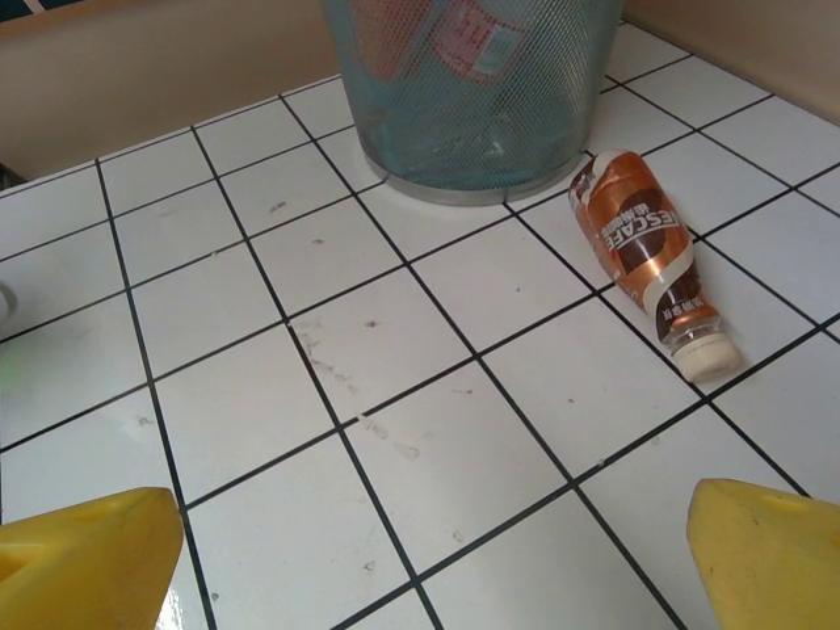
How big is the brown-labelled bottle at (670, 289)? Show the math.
Real size ≈ 16.5 cm
Edge pixels: (591, 160), (722, 374)
Apparent size = √((722 − 591)² + (374 − 160)²) = 251 px
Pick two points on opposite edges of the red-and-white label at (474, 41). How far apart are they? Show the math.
Real size ≈ 4.9 cm
Edge pixels: (441, 21), (508, 62)
Apparent size = √((508 − 441)² + (62 − 21)²) = 79 px
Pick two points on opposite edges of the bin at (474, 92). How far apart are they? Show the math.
Real size ≈ 19.0 cm
Edge pixels: (349, 102), (593, 102)
Apparent size = 593 − 349 = 244 px
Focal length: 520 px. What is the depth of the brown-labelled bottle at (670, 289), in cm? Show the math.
Depth = focal length × real size / apparent size = 520 × 16.5 / 251 = 34.2 cm
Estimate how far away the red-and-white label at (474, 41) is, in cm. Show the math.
Depth = focal length × real size / apparent size = 520 × 4.9 / 79 = 32.3 cm
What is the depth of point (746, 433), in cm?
29.5
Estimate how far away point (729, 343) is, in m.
0.30
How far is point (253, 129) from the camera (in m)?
0.53
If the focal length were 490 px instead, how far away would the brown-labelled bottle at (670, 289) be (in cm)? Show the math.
Depth = focal length × real size / apparent size = 490 × 16.5 / 251 = 32.2 cm
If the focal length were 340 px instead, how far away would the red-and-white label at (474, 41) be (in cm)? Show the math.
Depth = focal length × real size / apparent size = 340 × 4.9 / 79 = 21.1 cm
